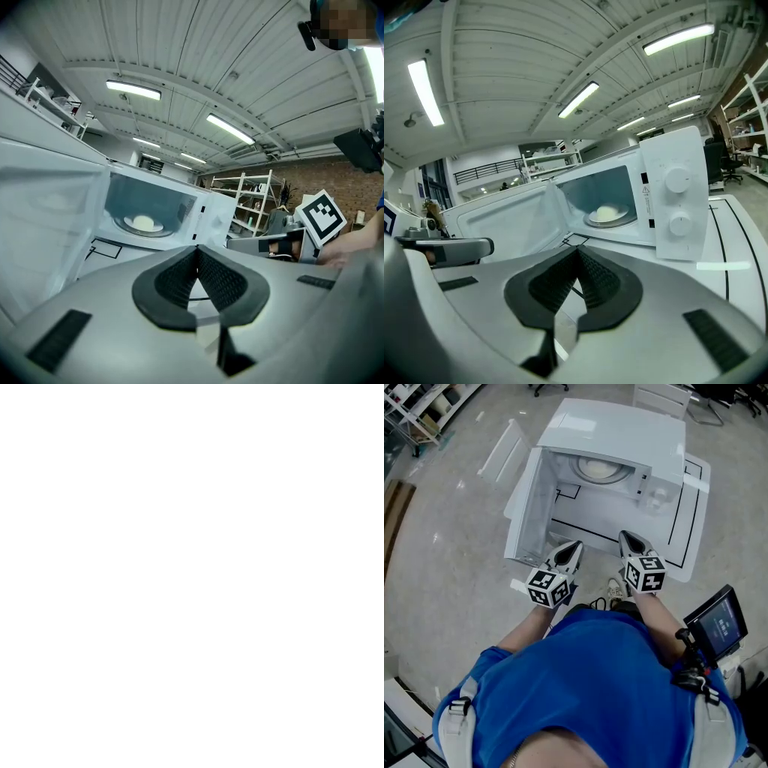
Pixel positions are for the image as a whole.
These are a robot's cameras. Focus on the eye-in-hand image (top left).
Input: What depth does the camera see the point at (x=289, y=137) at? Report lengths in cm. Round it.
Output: 198 centimeters, roughly.
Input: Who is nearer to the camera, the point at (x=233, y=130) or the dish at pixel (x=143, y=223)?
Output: Pretty sure it's the dish at pixel (x=143, y=223).
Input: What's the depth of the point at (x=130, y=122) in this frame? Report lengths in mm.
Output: It's roughly 3414 millimeters from the lens.
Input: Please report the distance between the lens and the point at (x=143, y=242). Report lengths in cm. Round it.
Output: Looks like 33 centimeters.
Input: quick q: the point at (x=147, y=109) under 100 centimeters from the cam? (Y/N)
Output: N
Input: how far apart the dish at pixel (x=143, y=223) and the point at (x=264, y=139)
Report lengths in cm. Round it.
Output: The distance is about 328 centimeters.
